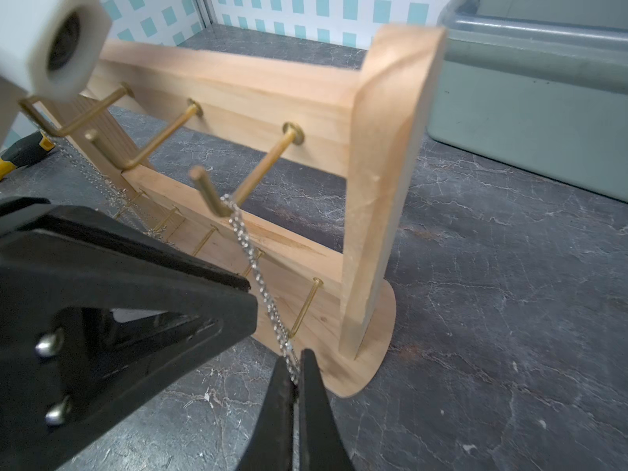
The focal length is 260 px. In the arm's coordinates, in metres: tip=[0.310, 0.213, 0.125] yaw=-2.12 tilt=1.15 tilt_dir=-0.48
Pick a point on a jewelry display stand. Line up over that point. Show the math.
Jewelry display stand: pixel (383, 184)
Where the gripper would land: (318, 416)
Gap right in the image ≈ 0.030 m
Gap up in the image ≈ 0.025 m
Image right, in the arm's axes = (cos(yaw), sin(yaw)) = (cos(-2.12), sin(-2.12)) = (-0.522, -0.853)
Image up, in the arm's axes = (-sin(yaw), cos(yaw)) = (0.853, -0.522)
Move = gap right * image right + gap up * image up = 0.030 * (-0.522, -0.853) + 0.025 * (0.853, -0.522) = (0.006, -0.039) m
Goal = tip + move = (0.310, 0.213) + (0.006, -0.039) = (0.316, 0.174) m
Length of the move = sqrt(0.006^2 + (-0.039)^2) = 0.039 m
Lined up already (within 0.02 m)? 0.039 >= 0.02, so no
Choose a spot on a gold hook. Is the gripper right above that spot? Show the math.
Gold hook: pixel (207, 191)
Where the gripper would land: (318, 416)
Gap right in the image ≈ -0.006 m
Gap up in the image ≈ 0.016 m
Image right, in the arm's axes = (cos(yaw), sin(yaw)) = (cos(-2.12), sin(-2.12)) = (-0.522, -0.853)
Image up, in the arm's axes = (-sin(yaw), cos(yaw)) = (0.853, -0.522)
Move = gap right * image right + gap up * image up = -0.006 * (-0.522, -0.853) + 0.016 * (0.853, -0.522) = (0.017, -0.003) m
Goal = tip + move = (0.310, 0.213) + (0.017, -0.003) = (0.327, 0.210) m
Length of the move = sqrt(0.017^2 + (-0.003)^2) = 0.017 m
Lined up (within 0.02 m)? 0.017 < 0.02, so yes
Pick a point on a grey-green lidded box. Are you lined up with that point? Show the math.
Grey-green lidded box: pixel (554, 122)
Where the gripper would land: (318, 416)
Gap right in the image ≈ 0.207 m
Gap up in the image ≈ 0.177 m
Image right, in the arm's axes = (cos(yaw), sin(yaw)) = (cos(-2.12), sin(-2.12)) = (-0.522, -0.853)
Image up, in the arm's axes = (-sin(yaw), cos(yaw)) = (0.853, -0.522)
Move = gap right * image right + gap up * image up = 0.207 * (-0.522, -0.853) + 0.177 * (0.853, -0.522) = (0.043, -0.269) m
Goal = tip + move = (0.310, 0.213) + (0.043, -0.269) = (0.353, -0.056) m
Length of the move = sqrt(0.043^2 + (-0.269)^2) = 0.272 m
Lined up (within 0.02 m)? 0.272 >= 0.02, so no
